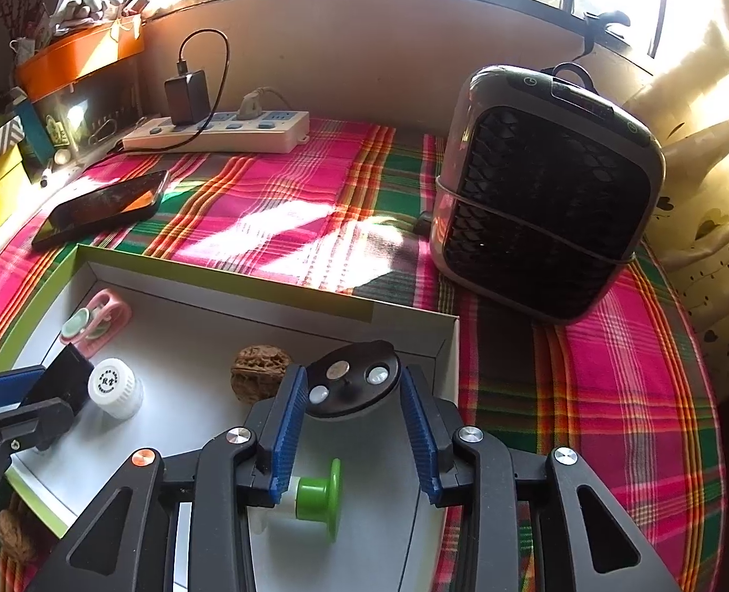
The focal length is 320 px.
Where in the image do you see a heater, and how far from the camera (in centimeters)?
(545, 197), 13.0 centimeters

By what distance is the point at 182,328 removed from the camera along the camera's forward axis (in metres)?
0.161

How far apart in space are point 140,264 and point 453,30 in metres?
0.409

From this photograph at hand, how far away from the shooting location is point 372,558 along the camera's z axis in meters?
0.099

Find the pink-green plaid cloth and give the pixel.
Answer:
[301,192]

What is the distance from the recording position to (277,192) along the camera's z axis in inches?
10.04

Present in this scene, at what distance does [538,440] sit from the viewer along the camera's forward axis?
5.37 inches

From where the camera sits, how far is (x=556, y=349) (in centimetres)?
17.3

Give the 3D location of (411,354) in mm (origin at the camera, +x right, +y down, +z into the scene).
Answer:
(24, 29, 159)

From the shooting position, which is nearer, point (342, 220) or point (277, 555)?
point (277, 555)

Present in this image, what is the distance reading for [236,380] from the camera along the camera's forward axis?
12.6 cm

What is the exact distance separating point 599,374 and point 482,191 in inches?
5.42

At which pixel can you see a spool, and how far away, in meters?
(319, 497), 0.093 meters

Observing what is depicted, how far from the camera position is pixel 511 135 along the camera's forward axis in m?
0.121

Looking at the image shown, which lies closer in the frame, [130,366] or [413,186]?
[130,366]

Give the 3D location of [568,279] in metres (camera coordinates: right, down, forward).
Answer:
(0.108, -0.008, 0.147)

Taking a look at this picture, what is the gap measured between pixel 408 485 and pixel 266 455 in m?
0.077

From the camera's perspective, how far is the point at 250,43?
1.138 feet

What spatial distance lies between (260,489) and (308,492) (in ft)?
0.125

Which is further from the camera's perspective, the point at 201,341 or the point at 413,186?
the point at 413,186
